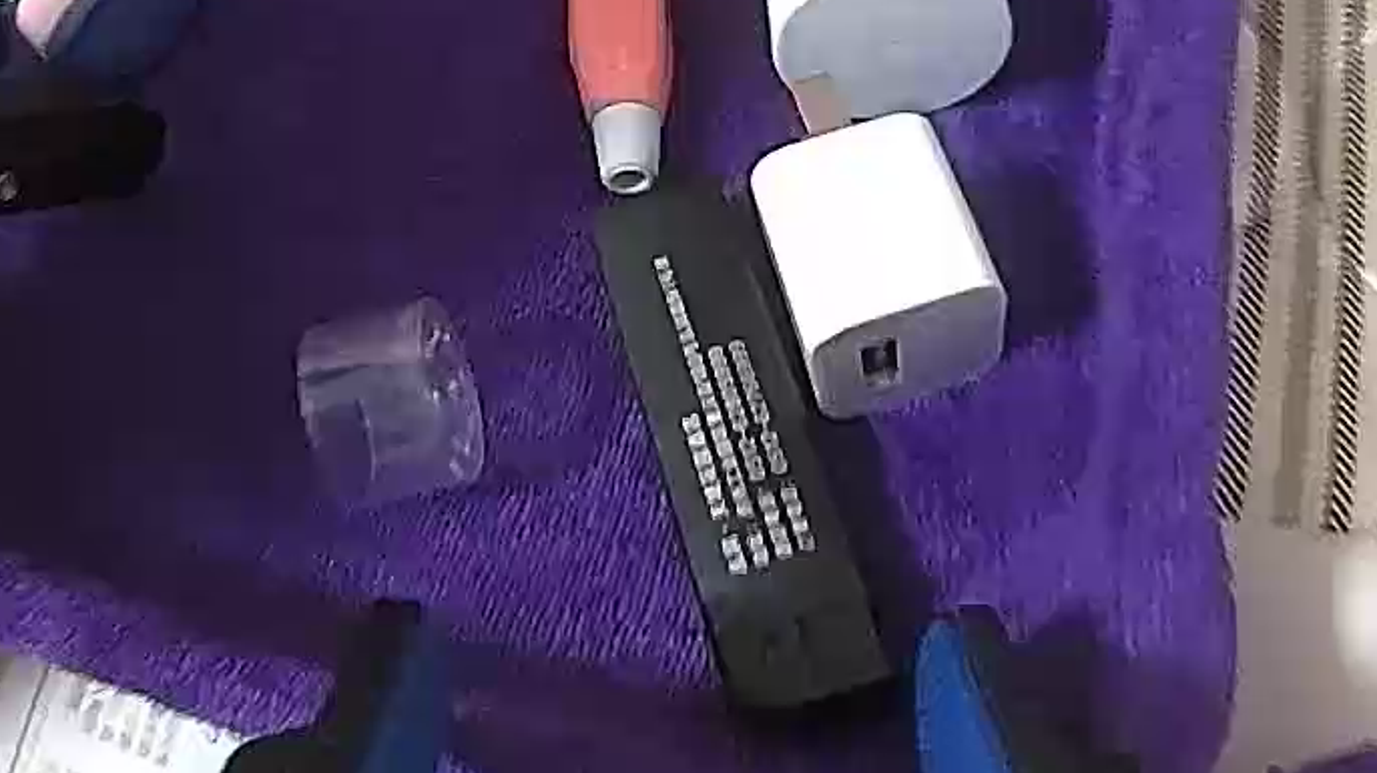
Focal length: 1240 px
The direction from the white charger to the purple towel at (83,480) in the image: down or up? down
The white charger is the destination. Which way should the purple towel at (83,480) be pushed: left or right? right
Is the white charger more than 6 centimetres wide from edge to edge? no
